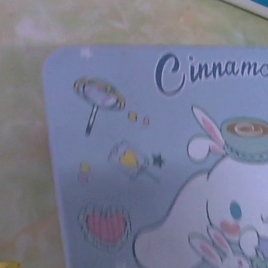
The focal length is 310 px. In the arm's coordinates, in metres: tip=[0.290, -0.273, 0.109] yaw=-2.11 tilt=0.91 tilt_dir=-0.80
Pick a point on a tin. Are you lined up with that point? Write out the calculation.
Tin: at (204, 171)
Going straight down, the gripper lands at: (128, 261)
Offset right in the picture ≈ 0.032 m
Offset up in the picture ≈ 0.039 m
Picture right, in the arm's axes = (cos(yaw), sin(yaw)) = (cos(-2.11), sin(-2.11)) = (-0.513, -0.858)
Picture up, in the arm's axes = (-sin(yaw), cos(yaw)) = (0.858, -0.513)
Move = offset right × picture right + offset up × picture up = 0.032 × (-0.513, -0.858) + 0.039 × (0.858, -0.513) = (0.017, -0.047) m
Goal = tip + move = (0.290, -0.273) + (0.017, -0.047) = (0.307, -0.320) m
Distance to move = √(0.017² + (-0.047)²) = 0.050 m
Lined up (within 0.02 m)? 0.050 ≥ 0.02, so no
